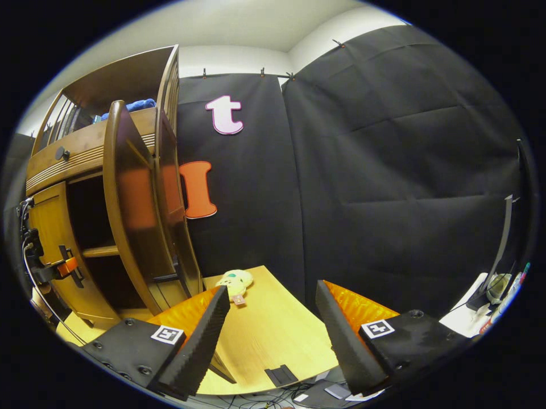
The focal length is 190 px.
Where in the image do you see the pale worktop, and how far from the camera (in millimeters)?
(265, 335), 429 millimeters

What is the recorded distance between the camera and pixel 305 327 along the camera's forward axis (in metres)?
0.444

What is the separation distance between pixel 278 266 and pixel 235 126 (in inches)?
39.24

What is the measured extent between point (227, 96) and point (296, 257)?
4.024 ft

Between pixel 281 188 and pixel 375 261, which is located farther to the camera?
pixel 281 188

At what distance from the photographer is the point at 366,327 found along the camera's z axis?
6.2cm

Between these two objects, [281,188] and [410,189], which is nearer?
[410,189]

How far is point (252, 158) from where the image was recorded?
1.002 meters

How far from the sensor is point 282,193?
105.7 cm

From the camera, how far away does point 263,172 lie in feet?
3.361

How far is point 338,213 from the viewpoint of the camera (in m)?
0.857

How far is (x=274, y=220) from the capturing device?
1.055 m

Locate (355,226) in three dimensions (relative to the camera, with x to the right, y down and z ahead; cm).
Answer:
(38.5, 11.4, 77.5)

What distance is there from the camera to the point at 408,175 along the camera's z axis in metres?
0.534

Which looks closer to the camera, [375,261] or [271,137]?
[375,261]

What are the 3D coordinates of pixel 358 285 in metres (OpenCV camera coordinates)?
(0.438, 0.460, 0.754)

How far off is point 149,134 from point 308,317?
76.6cm

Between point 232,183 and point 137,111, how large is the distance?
709 mm
